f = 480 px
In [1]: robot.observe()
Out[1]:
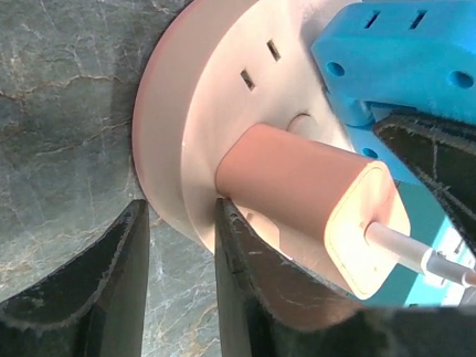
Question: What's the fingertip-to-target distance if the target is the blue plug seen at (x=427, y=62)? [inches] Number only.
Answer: 3.2

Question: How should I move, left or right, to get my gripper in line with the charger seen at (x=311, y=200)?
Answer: right

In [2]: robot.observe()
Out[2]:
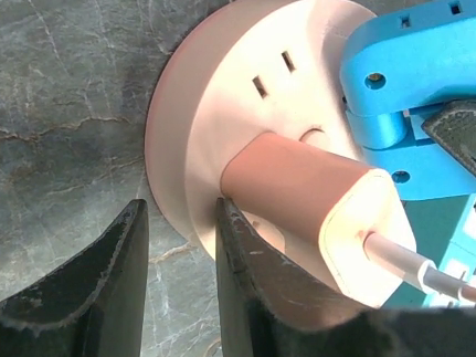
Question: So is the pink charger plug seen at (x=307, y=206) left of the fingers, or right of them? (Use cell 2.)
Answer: right

